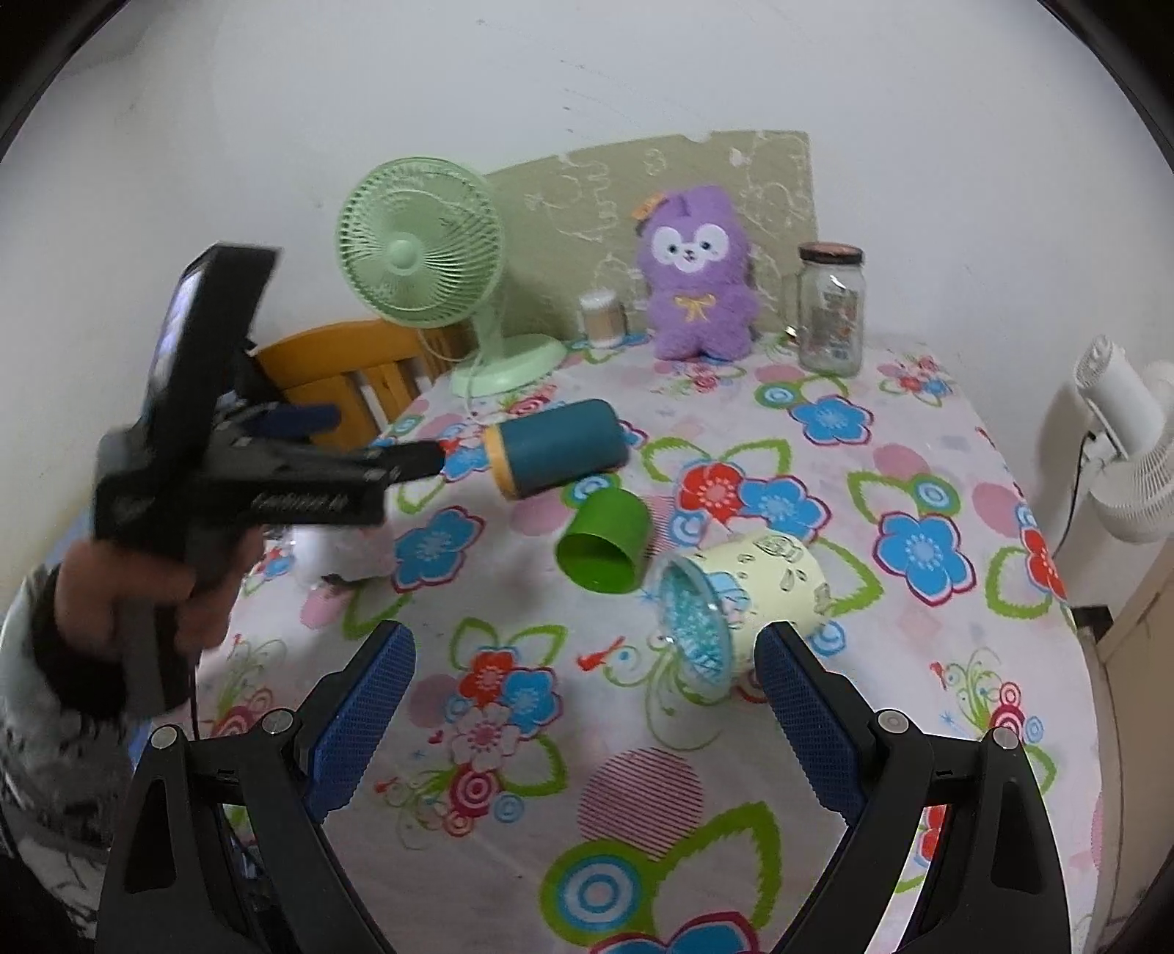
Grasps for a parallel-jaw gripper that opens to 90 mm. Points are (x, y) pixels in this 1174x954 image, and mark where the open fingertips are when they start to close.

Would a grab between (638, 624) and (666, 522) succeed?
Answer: No

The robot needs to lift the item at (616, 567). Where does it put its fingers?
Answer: [[550, 583], [658, 509]]

